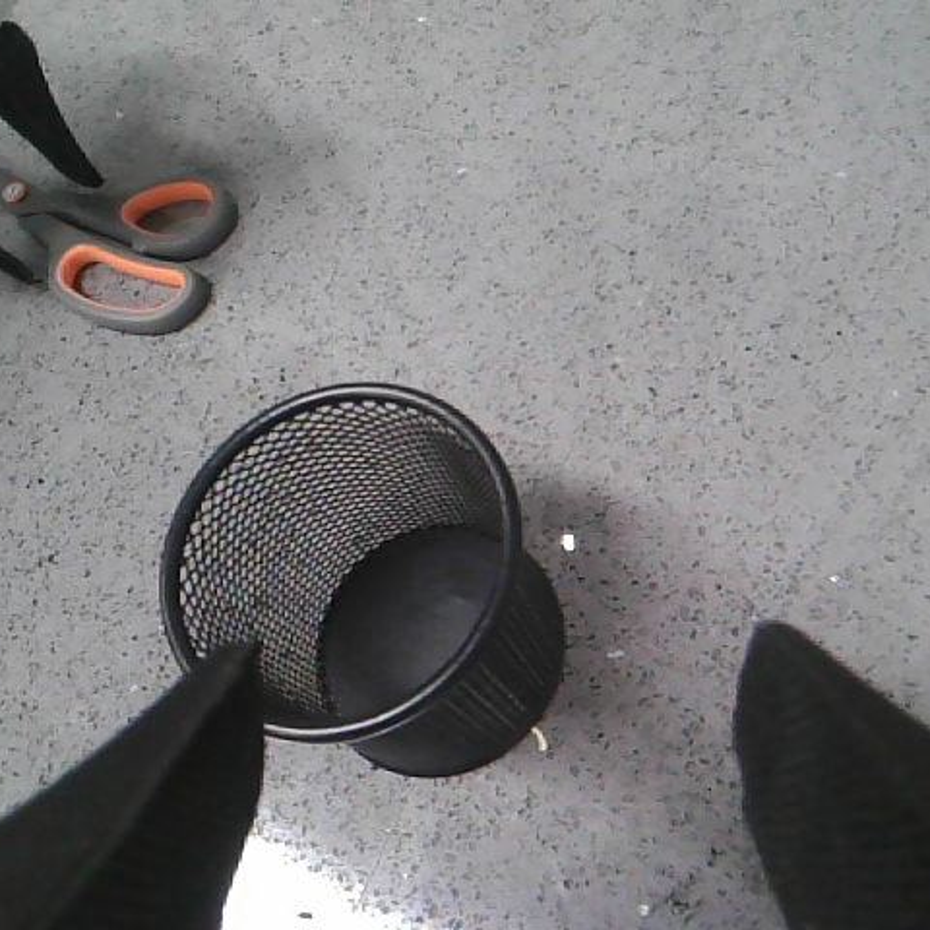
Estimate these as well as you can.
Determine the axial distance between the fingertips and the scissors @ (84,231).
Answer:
32.8 centimetres.
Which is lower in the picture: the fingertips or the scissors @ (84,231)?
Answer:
The fingertips.
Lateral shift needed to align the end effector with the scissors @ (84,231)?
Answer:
Left 17.9 centimetres.
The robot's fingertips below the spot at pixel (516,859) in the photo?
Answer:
No.
